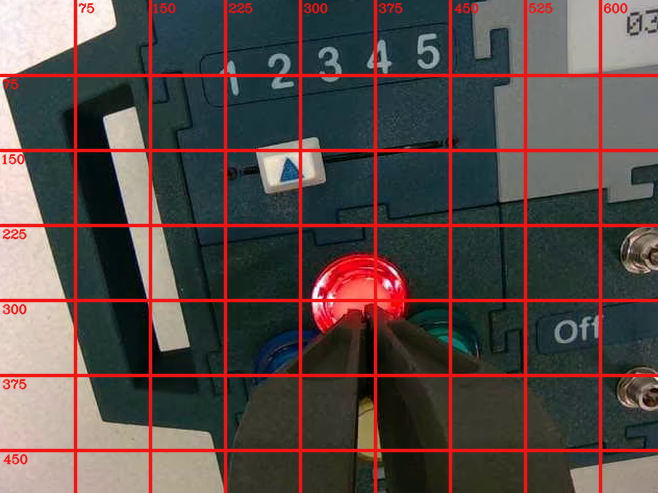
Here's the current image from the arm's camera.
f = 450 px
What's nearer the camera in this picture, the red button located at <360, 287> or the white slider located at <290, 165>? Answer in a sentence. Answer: Of the white slider located at <290, 165> and the red button located at <360, 287>, the one nearer the lens is the white slider.
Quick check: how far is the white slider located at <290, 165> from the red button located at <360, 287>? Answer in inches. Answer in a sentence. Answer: The direct distance between the white slider located at <290, 165> and the red button located at <360, 287> works out to 1.8 inches.
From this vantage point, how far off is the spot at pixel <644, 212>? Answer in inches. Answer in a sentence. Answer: Relative to the camera, the spot at pixel <644, 212> sits at a depth of 6.0 inches.
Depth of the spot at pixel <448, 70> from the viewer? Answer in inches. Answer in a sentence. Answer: The depth of the spot at pixel <448, 70> is 5.5 inches.
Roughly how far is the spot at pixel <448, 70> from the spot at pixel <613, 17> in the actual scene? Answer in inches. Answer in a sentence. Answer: distance from the spot at pixel <448, 70> to the spot at pixel <613, 17> is roughly 2.1 inches
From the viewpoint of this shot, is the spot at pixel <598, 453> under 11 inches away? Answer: Yes.
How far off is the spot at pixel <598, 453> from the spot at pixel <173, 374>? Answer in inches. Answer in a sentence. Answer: A straight line from the spot at pixel <173, 374> to the spot at pixel <598, 453> would be 6.6 inches long.
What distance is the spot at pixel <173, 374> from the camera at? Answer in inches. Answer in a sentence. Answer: The spot at pixel <173, 374> appears at a camera distance of 6.7 inches.
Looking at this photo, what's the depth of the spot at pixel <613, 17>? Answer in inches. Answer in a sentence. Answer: The spot at pixel <613, 17> has a depth from the camera of 5.4 inches.
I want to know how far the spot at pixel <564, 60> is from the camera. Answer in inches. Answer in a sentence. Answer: Along the camera's viewing axis, the spot at pixel <564, 60> is 5.5 inches out.
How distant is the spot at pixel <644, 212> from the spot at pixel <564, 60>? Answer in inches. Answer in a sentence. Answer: Measured point to point, the spot at pixel <564, 60> and the spot at pixel <644, 212> are 2.3 inches apart.
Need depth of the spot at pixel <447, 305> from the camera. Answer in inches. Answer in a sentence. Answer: The spot at pixel <447, 305> sits 6.2 inches from the camera.
